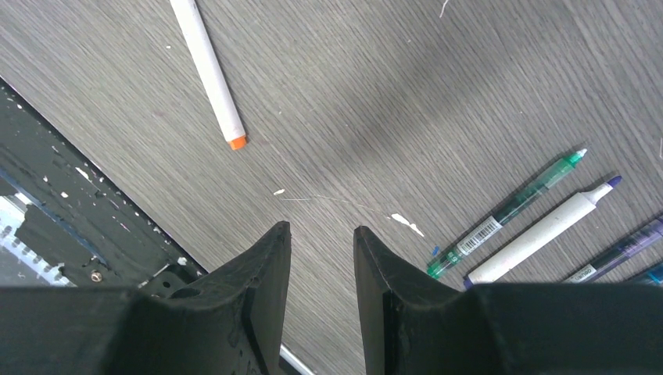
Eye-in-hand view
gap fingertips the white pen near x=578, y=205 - 16.0 centimeters.
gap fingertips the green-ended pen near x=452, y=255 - 11.7 centimeters.
